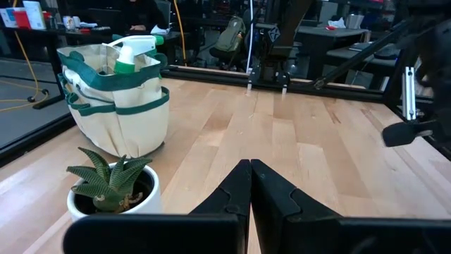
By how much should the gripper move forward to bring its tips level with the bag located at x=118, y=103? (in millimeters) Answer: 165 millimeters
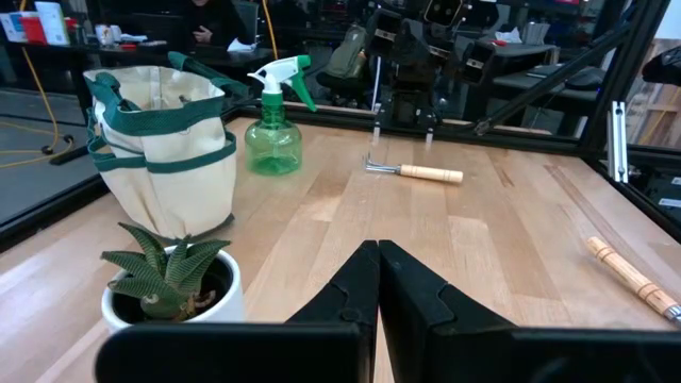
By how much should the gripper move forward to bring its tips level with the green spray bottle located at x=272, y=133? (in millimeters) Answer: 400 millimeters
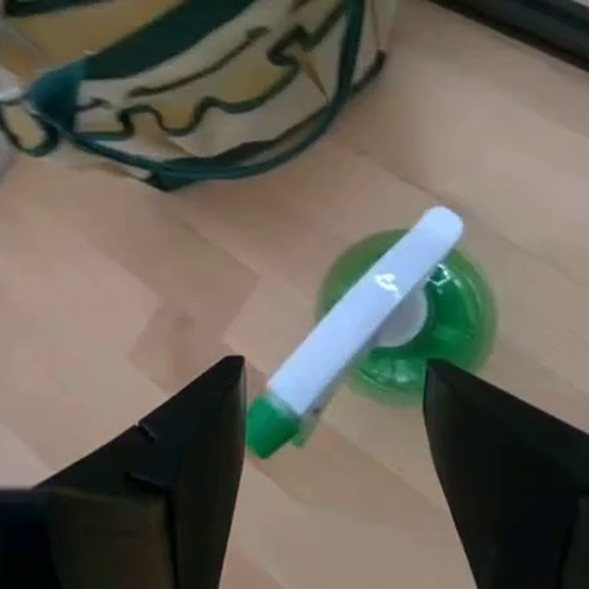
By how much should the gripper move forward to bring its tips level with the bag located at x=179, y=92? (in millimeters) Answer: 148 millimeters
